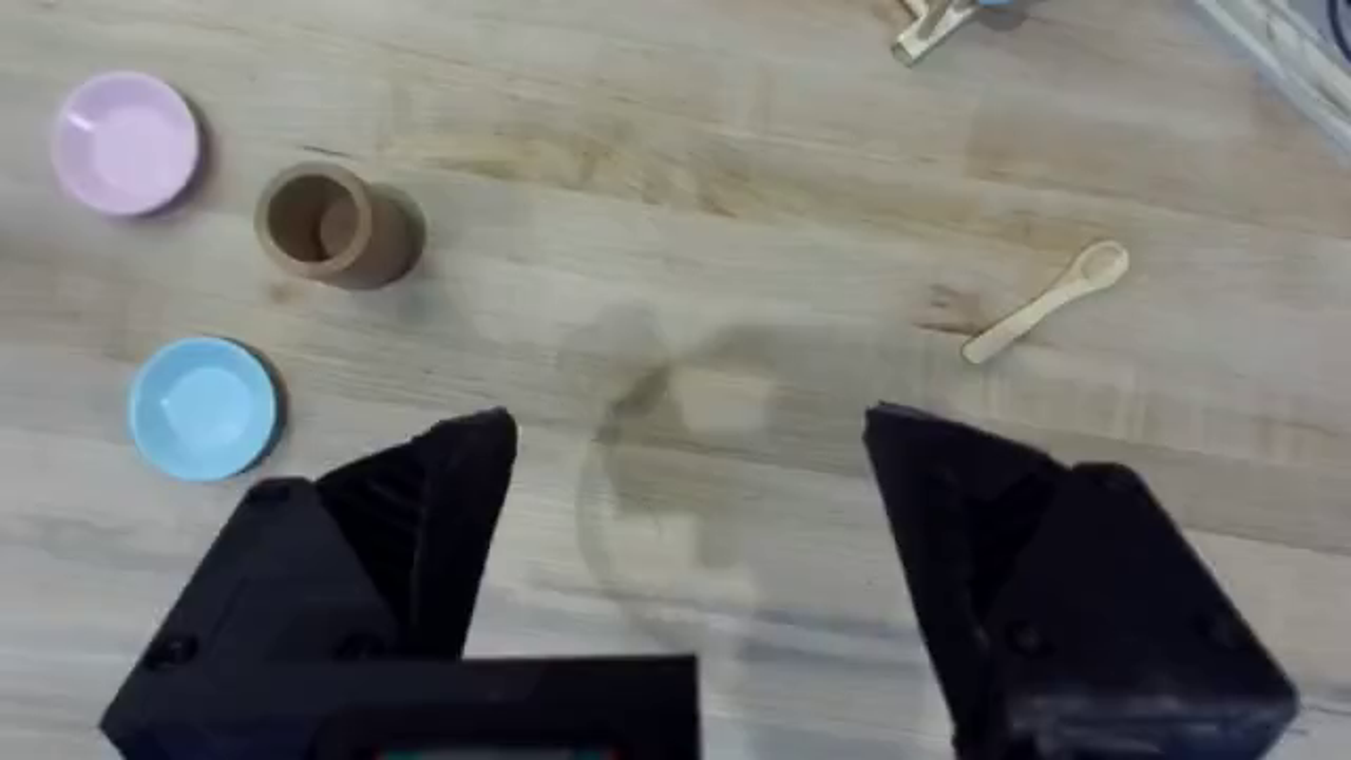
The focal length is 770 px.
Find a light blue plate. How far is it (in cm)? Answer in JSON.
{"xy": [203, 408], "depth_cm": 42.9}
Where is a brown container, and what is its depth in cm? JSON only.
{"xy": [328, 220], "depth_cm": 42.2}
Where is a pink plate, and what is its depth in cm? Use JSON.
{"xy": [127, 144], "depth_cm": 43.0}
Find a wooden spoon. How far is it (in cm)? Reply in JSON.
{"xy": [1050, 300], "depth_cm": 44.3}
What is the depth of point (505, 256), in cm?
43.9
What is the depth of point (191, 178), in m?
0.43
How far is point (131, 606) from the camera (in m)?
0.43
